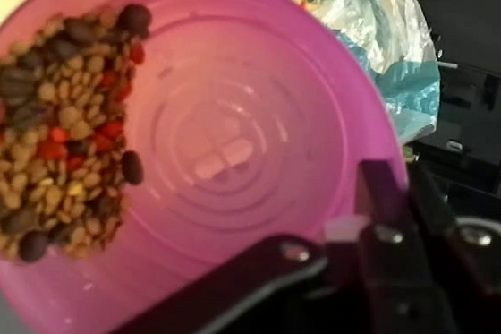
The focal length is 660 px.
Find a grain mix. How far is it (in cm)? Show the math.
Location: (48, 165)
Opposite edges: (38, 258), (50, 21)
Size in pixels = sqrt((50 - 38)^2 + (258 - 21)^2) = 237 px
Actual size: about 6.3 cm
Depth = focal length * actual size / size in pixels = 660 * 6.3 / 237 = 17.5 cm
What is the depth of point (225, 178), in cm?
18.9
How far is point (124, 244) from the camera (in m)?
0.19
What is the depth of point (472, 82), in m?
5.35
